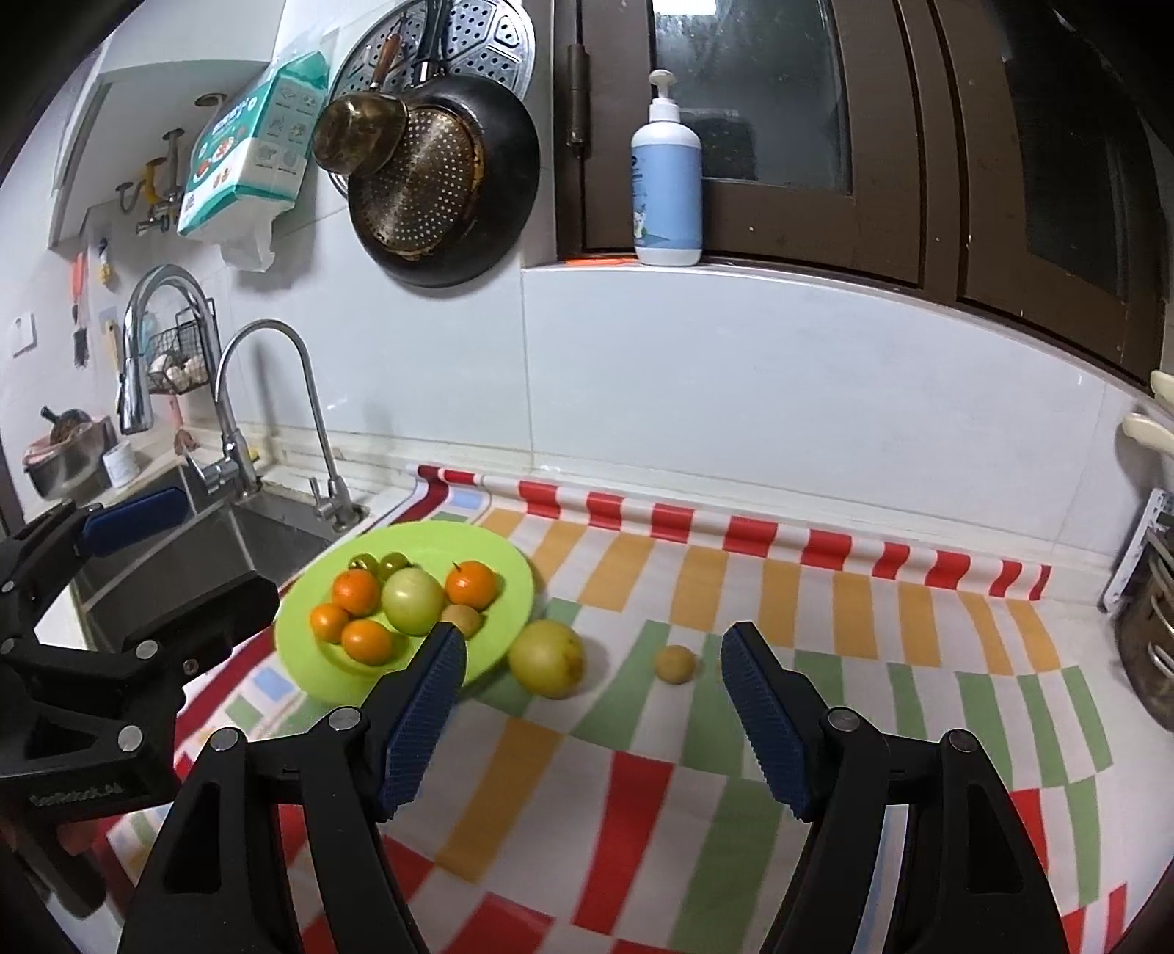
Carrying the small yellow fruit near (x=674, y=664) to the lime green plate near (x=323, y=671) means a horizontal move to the left in the frame.
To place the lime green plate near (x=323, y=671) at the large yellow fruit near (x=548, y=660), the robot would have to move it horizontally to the right in the image.
